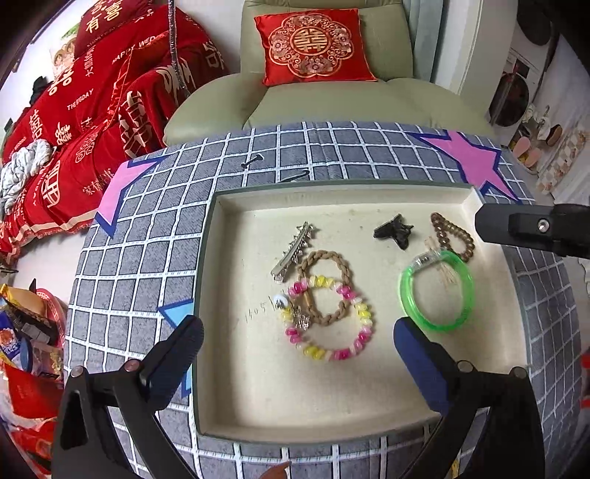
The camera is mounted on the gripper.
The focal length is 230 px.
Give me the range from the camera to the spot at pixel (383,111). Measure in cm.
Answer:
48.7 cm.
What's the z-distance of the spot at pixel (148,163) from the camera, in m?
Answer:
0.299 m.
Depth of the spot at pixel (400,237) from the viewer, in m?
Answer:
0.194 m.
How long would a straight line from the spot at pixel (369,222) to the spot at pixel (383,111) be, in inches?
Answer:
18.3 in.
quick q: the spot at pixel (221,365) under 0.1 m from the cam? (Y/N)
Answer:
N.
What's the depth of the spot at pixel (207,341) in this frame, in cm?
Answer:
15.4 cm.
